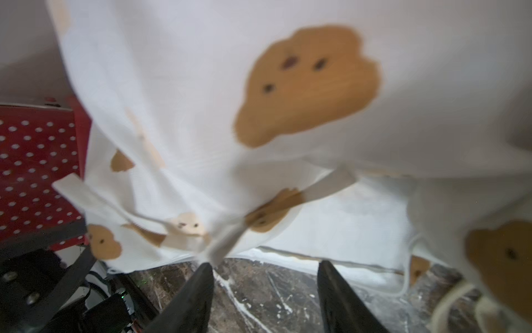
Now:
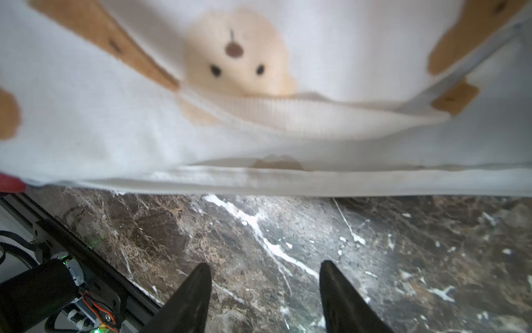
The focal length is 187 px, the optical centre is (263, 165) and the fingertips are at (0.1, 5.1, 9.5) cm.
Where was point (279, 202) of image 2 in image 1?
[240, 273]
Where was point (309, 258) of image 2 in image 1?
[261, 317]
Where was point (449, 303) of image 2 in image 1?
out of view
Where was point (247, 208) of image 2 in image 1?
[222, 275]
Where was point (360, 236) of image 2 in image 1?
[288, 306]
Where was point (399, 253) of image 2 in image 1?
[312, 323]
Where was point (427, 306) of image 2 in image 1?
out of view
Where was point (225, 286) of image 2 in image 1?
[216, 328]
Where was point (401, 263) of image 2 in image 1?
[315, 330]
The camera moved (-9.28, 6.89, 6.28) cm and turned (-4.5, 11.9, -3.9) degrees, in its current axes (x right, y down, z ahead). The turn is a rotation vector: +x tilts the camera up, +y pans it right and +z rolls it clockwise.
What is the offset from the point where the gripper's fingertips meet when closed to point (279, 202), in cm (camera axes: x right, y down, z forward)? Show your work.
In image 1: (240, 273)
Lens distortion: small
Without the rotation = (240, 273) rotated by (4.5, -11.9, 3.9) degrees = (194, 256)
Shift in x = 194 - 279 = -85 px
Pixels from centre = 194 - 263 = -69 px
Depth = (focal length × move right - pixels from centre × move ahead) / shift = (187 × (-9.28) - (-69) × 6.28) / (-85) = (-1735.36 - (-433.32)) / (-85) = -1302.04 / (-85) = 15.3 cm
Right of the camera = (x - centre x) × depth / focal length = (279 - 263) × 15.3 / 187 = 1.3 cm
Down from the camera = (y - centre y) × depth / focal length = (202 - 165) × 15.3 / 187 = 3.0 cm
From the fingertips = (right, down, depth) - fingertips = (1.3, 3.0, 15.3) - (0.1, 5.1, 9.5) = (1.2, -2.1, 5.8) cm
Between the fingers? no
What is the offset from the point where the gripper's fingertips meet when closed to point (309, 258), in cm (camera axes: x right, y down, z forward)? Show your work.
In image 1: (261, 317)
Lens distortion: small
Without the rotation = (261, 317) rotated by (4.5, -11.9, 3.9) degrees = (213, 296)
Shift in x = 213 - 309 = -96 px
Pixels from centre = 213 - 263 = -50 px
Depth = (focal length × move right - pixels from centre × move ahead) / shift = (187 × (-9.28) - (-50) × 6.28) / (-96) = (-1735.36 - (-314)) / (-96) = -1421.36 / (-96) = 14.8 cm
Right of the camera ≈ 3.7 cm
Down from the camera ≈ 6.9 cm
From the fingertips = (right, down, depth) - fingertips = (3.7, 6.9, 14.8) - (0.1, 5.1, 9.5) = (3.6, 1.8, 5.3) cm
Between the fingers? no
